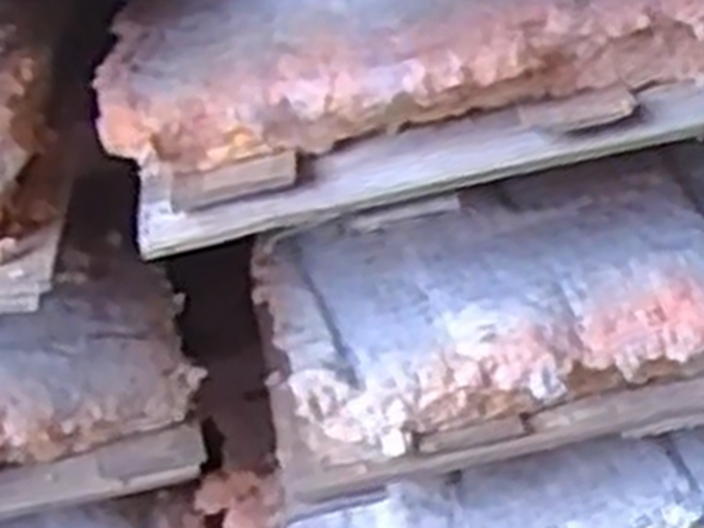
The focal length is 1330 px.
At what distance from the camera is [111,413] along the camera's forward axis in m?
0.393

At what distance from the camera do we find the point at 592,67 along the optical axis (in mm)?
334

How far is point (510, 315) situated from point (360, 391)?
1.82 inches

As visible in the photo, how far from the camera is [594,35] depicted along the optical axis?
32.5 cm

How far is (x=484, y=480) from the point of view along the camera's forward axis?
1.403 ft

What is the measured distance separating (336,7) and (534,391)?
0.382 ft

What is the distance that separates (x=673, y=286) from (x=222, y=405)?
0.173 m

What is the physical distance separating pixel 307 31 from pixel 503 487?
16.6 centimetres

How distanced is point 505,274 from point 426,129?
62 mm

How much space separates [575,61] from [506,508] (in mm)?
161

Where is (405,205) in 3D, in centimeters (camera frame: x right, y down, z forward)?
(1.4, -1.5, 33.8)

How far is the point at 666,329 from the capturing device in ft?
1.212

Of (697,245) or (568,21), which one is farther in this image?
(697,245)

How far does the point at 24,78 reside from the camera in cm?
36.2

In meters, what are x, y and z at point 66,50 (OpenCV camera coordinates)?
(-0.086, -0.067, 0.431)

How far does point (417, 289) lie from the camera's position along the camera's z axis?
40.2 centimetres

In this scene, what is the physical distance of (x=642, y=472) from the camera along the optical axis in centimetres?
42.3

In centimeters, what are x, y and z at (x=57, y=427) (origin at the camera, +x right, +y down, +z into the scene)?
(-7.8, 4.4, 38.6)

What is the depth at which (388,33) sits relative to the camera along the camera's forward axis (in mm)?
334
